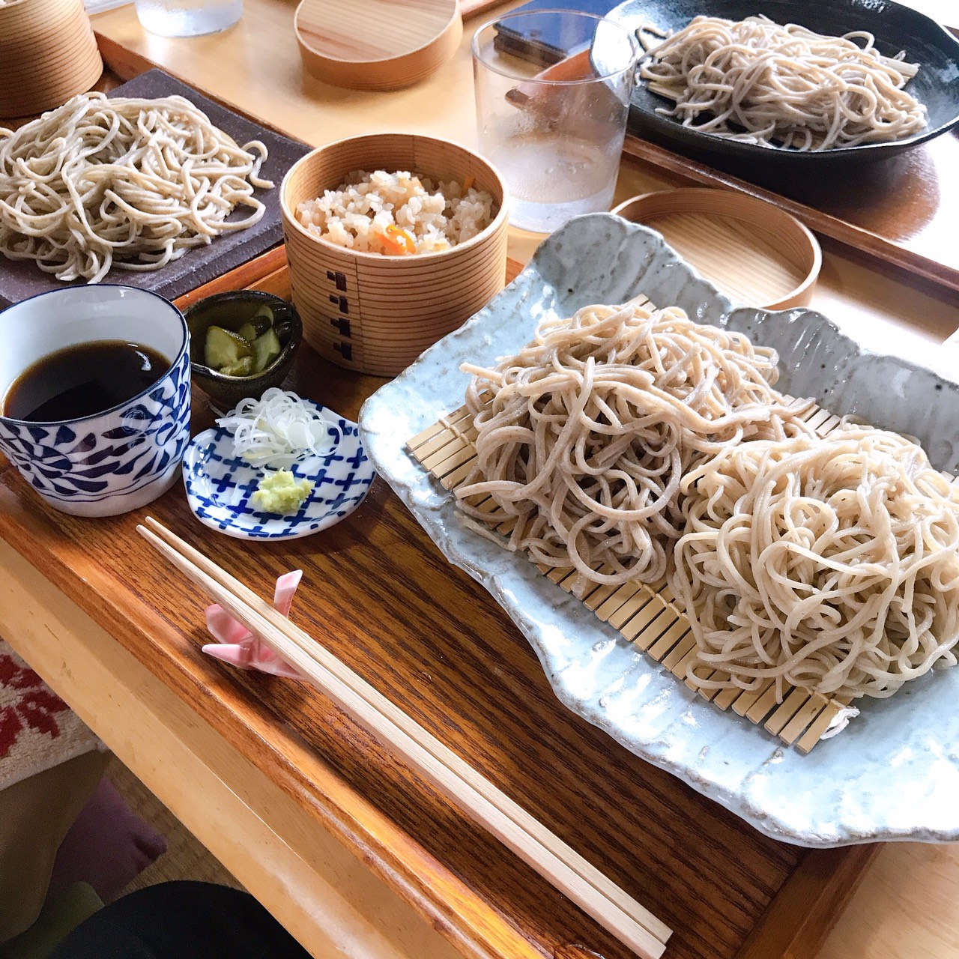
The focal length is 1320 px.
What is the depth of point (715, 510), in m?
0.51
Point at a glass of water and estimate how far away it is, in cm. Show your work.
Position in the image: (554, 109)
Edge pixels: (554, 10), (555, 228)
Size in pixels = √((555 − 554)² + (228 − 10)²) = 218 px
Real size ≈ 11.6 cm
Depth = focal length × real size ÷ size in pixels = 1320 × 11.6 ÷ 218 = 70.2 cm
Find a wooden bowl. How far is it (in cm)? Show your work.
Position in the image: (377, 283)
Edge pixels: (359, 369), (420, 135)
Size in pixels = √((420 − 359)² + (369 − 135)²) = 242 px
Real size ≈ 10.7 cm
Depth = focal length × real size ÷ size in pixels = 1320 × 10.7 ÷ 242 = 58.4 cm
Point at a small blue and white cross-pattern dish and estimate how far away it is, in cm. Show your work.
Position in the image: (240, 480)
Edge pixels: (187, 492), (375, 475)
Size in pixels = √((375 − 187)² + (492 − 475)²) = 189 px
Real size ≈ 7.8 cm
Depth = focal length × real size ÷ size in pixels = 1320 × 7.8 ÷ 189 = 54.5 cm
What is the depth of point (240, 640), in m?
0.50
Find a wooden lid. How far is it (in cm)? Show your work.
Position in the image: (733, 243)
Edge pixels: (634, 197), (814, 279)
Size in pixels = √((814 − 634)² + (279 − 197)²) = 198 px
Real size ≈ 10.0 cm
Depth = focal length × real size ÷ size in pixels = 1320 × 10.0 ÷ 198 = 66.7 cm
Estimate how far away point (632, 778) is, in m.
0.47
